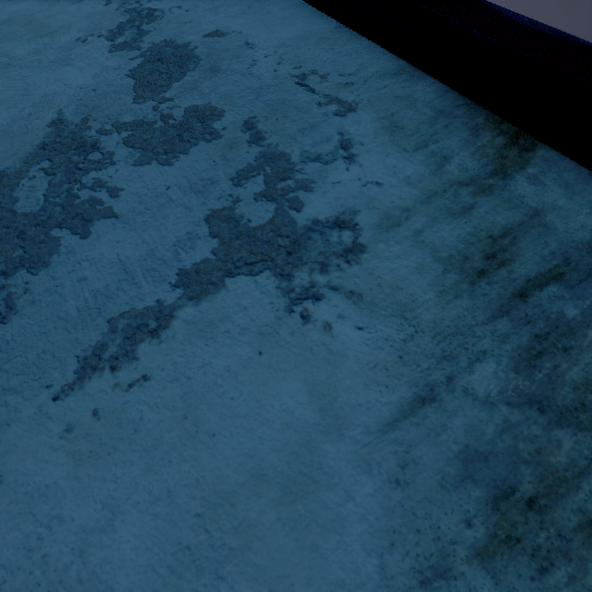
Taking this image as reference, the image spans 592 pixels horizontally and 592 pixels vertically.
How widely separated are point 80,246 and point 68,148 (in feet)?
1.24

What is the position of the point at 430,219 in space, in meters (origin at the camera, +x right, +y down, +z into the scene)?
(0.29, -0.16, 0.63)

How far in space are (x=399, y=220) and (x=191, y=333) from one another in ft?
1.60

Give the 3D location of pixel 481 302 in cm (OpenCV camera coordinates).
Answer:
(34, 1, 54)

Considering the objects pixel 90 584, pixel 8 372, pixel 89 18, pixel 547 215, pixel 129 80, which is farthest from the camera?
pixel 89 18

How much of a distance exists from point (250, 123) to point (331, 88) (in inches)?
10.8

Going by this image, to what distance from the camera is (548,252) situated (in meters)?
0.58

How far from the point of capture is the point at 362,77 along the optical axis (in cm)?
89

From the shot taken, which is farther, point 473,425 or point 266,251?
point 266,251

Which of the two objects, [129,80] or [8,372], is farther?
[129,80]

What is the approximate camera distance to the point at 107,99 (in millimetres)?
934

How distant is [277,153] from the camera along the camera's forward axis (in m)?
0.76

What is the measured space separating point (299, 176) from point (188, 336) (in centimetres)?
45

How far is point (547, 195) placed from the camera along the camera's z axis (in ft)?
2.11

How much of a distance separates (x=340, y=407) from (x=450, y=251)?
38 centimetres

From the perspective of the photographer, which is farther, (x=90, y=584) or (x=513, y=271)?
(x=513, y=271)

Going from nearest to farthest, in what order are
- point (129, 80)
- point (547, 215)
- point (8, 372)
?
1. point (8, 372)
2. point (547, 215)
3. point (129, 80)

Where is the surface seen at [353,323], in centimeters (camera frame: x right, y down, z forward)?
(11, 5, 54)

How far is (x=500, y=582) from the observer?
14.6 inches

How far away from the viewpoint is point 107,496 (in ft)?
1.45

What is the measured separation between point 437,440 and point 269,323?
0.33m

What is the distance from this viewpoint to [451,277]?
57cm

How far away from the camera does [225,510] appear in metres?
0.42
